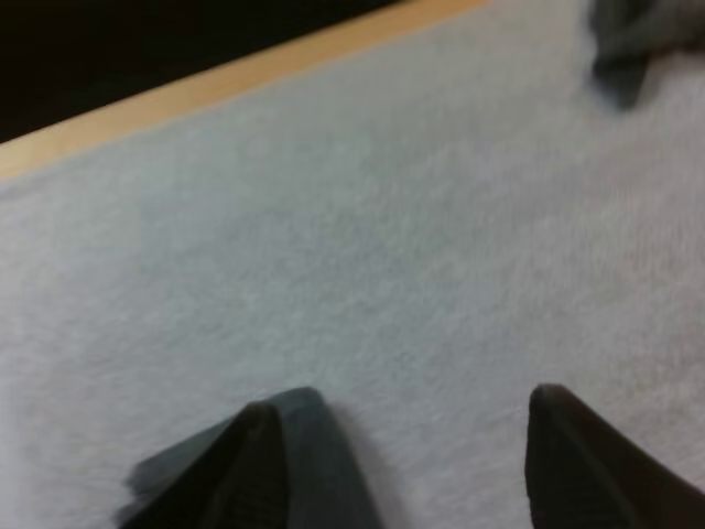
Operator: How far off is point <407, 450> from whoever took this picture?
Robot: Point <407, 450> sits about 43.4 centimetres away.
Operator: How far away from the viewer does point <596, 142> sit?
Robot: I'd say 55.7 centimetres.
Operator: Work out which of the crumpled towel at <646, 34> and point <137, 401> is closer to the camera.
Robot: Point <137, 401> is closer to the camera.
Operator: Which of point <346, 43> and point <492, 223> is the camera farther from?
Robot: point <346, 43>
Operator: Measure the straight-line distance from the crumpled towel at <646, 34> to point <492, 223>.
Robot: I'd say 20.4 centimetres.
